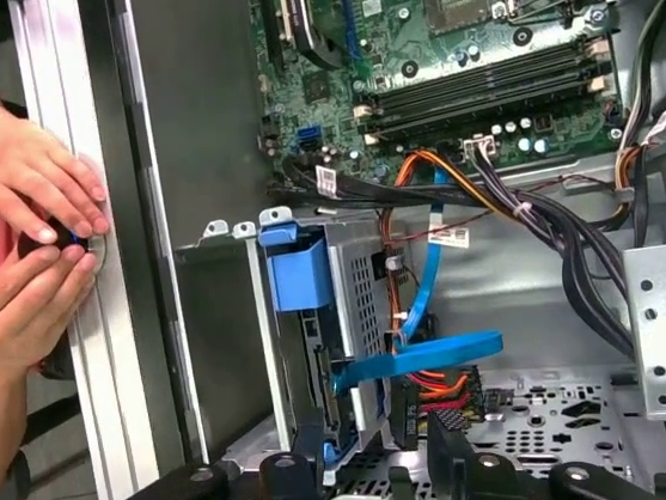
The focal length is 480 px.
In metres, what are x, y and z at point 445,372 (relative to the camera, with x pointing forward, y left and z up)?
(0.215, -0.051, -0.056)

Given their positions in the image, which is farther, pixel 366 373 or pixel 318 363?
pixel 318 363

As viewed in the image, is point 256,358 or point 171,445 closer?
point 171,445

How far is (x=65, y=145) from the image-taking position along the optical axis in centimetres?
48.9

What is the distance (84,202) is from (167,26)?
0.257 meters

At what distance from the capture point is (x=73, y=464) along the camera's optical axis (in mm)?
1352

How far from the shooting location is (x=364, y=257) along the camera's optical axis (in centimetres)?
25.8

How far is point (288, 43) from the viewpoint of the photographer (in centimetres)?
36.3

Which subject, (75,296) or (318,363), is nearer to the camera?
(318,363)

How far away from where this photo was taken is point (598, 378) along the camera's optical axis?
1.023 feet

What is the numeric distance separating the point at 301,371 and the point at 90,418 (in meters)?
0.398

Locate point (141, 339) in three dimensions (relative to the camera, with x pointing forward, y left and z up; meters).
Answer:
(0.236, 0.094, -0.044)

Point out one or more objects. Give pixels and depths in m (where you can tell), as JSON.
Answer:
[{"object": "perforated case floor", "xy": [566, 419], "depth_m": 0.265}, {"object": "blue data cable", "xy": [428, 361]}, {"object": "drive cage", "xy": [367, 272], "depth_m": 0.261}]

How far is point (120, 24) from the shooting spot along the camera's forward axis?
0.233 m

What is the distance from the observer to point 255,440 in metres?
0.263

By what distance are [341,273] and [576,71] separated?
196 millimetres

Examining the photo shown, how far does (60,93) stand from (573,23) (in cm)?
47.9

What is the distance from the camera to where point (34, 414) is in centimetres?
85.3
